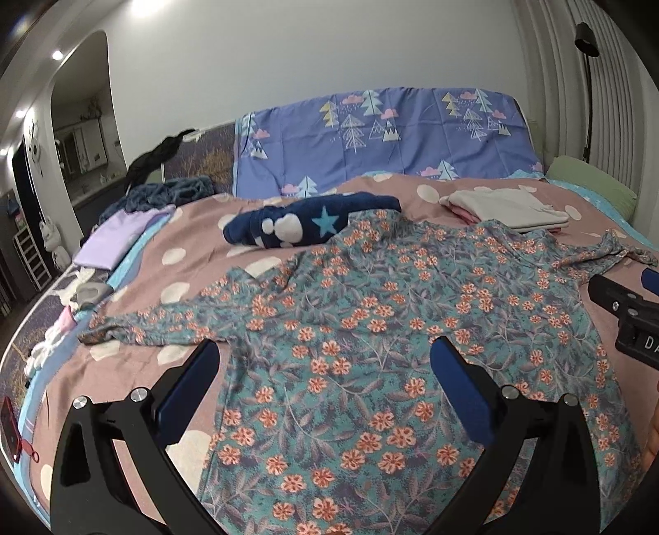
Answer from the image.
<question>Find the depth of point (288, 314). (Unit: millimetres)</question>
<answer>Somewhere near 301mm.</answer>
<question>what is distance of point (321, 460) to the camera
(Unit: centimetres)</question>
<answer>Depth: 15.7cm.</answer>
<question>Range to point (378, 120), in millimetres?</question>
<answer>About 958mm from the camera.</answer>
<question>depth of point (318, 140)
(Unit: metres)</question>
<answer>1.005m, roughly.</answer>
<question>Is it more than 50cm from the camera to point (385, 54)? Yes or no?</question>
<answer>Yes</answer>
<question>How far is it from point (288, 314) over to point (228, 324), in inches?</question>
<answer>Approximately 3.1in.</answer>
